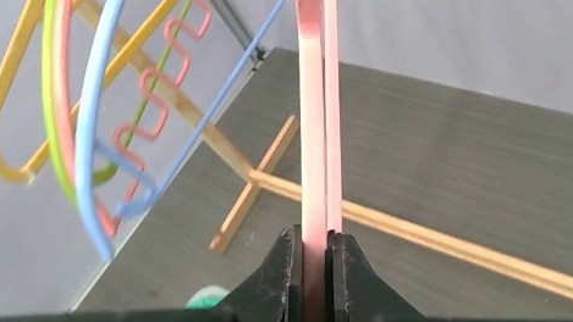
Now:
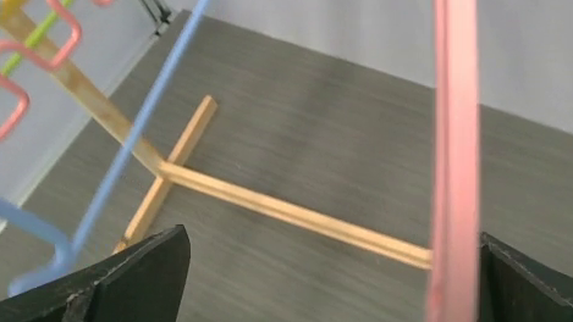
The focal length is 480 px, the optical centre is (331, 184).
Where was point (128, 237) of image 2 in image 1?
[223, 231]
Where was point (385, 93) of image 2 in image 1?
[443, 102]
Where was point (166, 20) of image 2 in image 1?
[261, 57]
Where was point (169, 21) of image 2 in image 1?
[263, 58]
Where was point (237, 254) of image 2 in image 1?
hidden
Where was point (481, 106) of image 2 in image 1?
[533, 107]
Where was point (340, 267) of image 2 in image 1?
[398, 255]
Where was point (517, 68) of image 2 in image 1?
[557, 67]
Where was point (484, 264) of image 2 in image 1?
on the gripper
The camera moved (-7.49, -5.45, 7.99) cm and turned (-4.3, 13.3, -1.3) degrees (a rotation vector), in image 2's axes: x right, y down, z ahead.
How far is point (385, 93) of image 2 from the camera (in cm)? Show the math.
In image 1: (443, 102)
Lens distortion: small
Corrected for the turn = (443, 102) rotated by (4.3, -13.3, 1.3) degrees = (333, 68)
Disparity in x = 333 - 385 = -52 px
Pixels from centre = 333 - 331 = 2 px
Depth = (focal length * move right - pixels from centre * move ahead) / disparity = (480 * (-7.49) - 2 * 7.99) / (-52) = (-3595.2 - 15.98) / (-52) = -3611.18 / (-52) = 69.4 cm
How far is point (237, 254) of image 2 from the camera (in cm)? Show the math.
In image 1: hidden, so can't triangulate
Depth ≈ 62.1 cm
